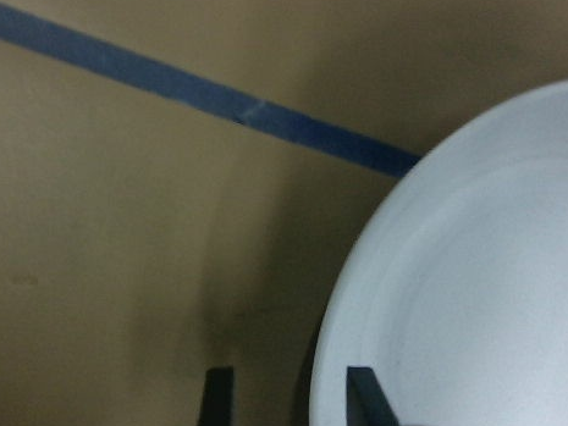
The depth of the point at [334, 364] is 185mm.
Measured point to point, the point at [334, 364] and the point at [59, 311] are 90mm apart.
The point at [109, 17] lies at roughly 166mm from the camera.
From the viewpoint of this photo, the point at [100, 111] is 172mm away.
